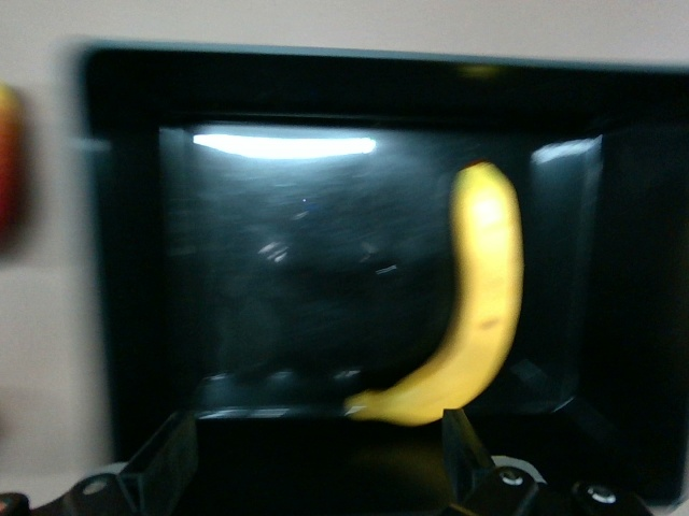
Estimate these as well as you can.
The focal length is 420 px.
The actual distance between the box located at (118, 269) and the banana located at (481, 306) is close to 22.0 centimetres.
The estimated distance from the point at (585, 488) to the point at (107, 56) is 23.8 centimetres.
Seen from the camera, the banana located at (481, 306) lies at a depth of 27.6 centimetres.
Measured from the camera, the point at (614, 168) is 28.8 centimetres away.
The box located at (118, 269) sits 22.2 centimetres from the camera.
Along the camera's viewing axis, the point at (281, 296) is 30.0 centimetres out.
From where the picture was taken, the point at (411, 135) is about 28.9 centimetres away.
